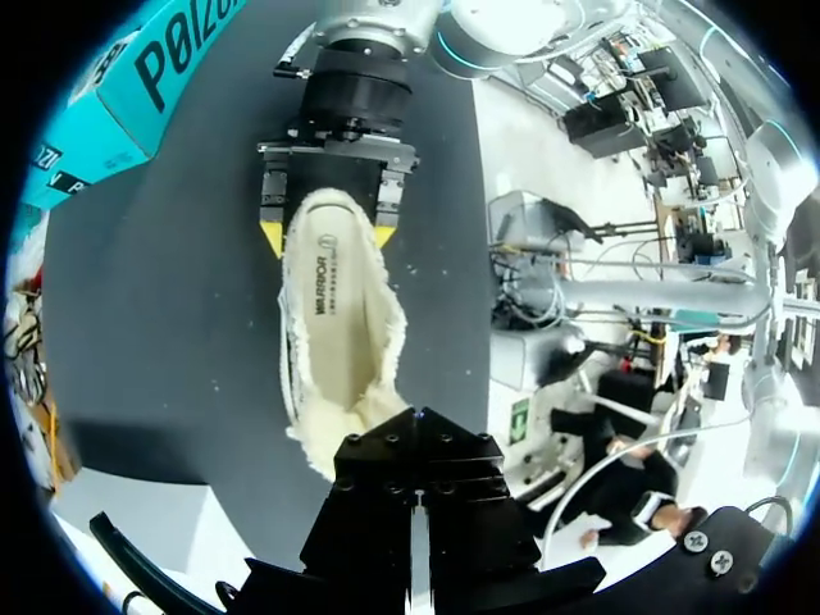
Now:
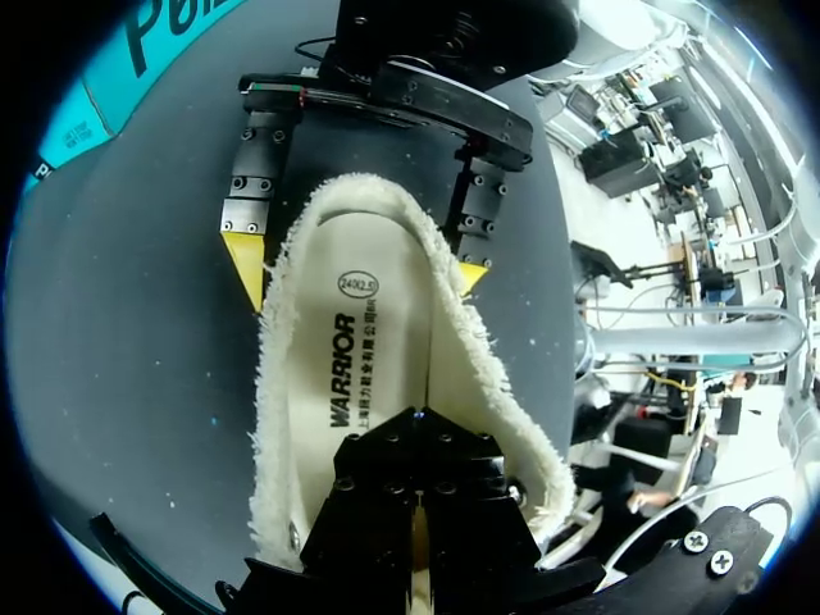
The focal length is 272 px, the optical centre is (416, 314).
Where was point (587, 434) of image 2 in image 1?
[557, 376]
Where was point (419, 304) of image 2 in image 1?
[356, 248]
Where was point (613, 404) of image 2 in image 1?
[585, 350]
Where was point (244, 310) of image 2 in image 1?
[271, 259]
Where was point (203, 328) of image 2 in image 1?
[246, 271]
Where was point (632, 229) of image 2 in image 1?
[616, 189]
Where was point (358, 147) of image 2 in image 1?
[327, 160]
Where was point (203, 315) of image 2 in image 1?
[246, 264]
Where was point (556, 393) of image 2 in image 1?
[473, 312]
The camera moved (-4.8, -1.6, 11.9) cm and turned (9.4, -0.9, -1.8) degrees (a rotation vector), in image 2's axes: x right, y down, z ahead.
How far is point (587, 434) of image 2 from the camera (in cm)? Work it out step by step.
Same point in image 1: (557, 376)
Lens distortion: too large to triangulate
Depth by eye ≈ 76.2 cm
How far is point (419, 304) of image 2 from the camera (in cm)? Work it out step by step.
Same point in image 1: (356, 248)
Lens distortion: small
Without the rotation = (356, 248) rotated by (-9.4, 0.9, 1.8) degrees = (363, 292)
Parallax in x = 363 − 419 = -56 px
Pixels from centre = 363 − 416 = -53 px
Depth = (focal length × move right − pixels from centre × move ahead) ÷ parallax = (272 × (-4.8) − (-53) × 11.9) ÷ (-56) = (-1305.6 − (-630.7)) ÷ (-56) = -674.9 ÷ (-56) = 12.1 cm
